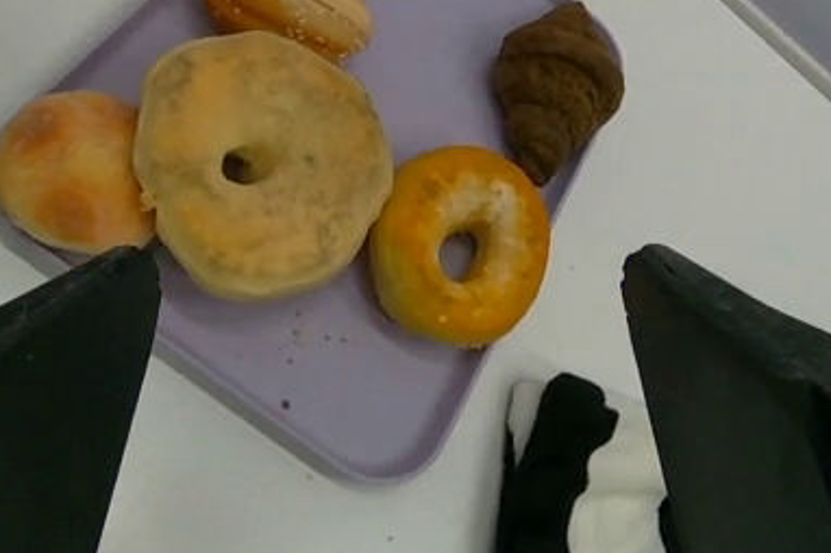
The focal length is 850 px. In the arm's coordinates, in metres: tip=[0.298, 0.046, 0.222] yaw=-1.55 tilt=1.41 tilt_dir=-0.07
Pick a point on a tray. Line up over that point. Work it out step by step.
Tray: at (362, 397)
Where the gripper would land: (144, 457)
Gap right in the picture ≈ 0.086 m
Gap up in the picture ≈ 0.030 m
Picture right, in the arm's axes = (cos(yaw), sin(yaw)) = (cos(-1.55), sin(-1.55)) = (0.021, -1.000)
Picture up, in the arm's axes = (-sin(yaw), cos(yaw)) = (1.000, 0.021)
Move = gap right * picture right + gap up * picture up = 0.086 * (0.021, -1.000) + 0.030 * (1.000, 0.021) = (0.032, -0.085) m
Target = tip + move = (0.298, 0.046) + (0.032, -0.085) = (0.330, -0.039) m
Length of the move = sqrt(0.032^2 + (-0.085)^2) = 0.091 m
Already lined up (within 0.02 m)? 0.091 >= 0.02, so no
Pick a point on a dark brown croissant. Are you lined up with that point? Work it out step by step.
Dark brown croissant: at (560, 83)
Where the gripper would land: (144, 457)
Gap right in the picture ≈ 0.173 m
Gap up in the picture ≈ 0.189 m
Picture right, in the arm's axes = (cos(yaw), sin(yaw)) = (cos(-1.55), sin(-1.55)) = (0.021, -1.000)
Picture up, in the arm's axes = (-sin(yaw), cos(yaw)) = (1.000, 0.021)
Move = gap right * picture right + gap up * picture up = 0.173 * (0.021, -1.000) + 0.189 * (1.000, 0.021) = (0.193, -0.169) m
Target = tip + move = (0.298, 0.046) + (0.193, -0.169) = (0.491, -0.123) m
Length of the move = sqrt(0.193^2 + (-0.169)^2) = 0.257 m
Lined up (within 0.02 m)? 0.257 >= 0.02, so no
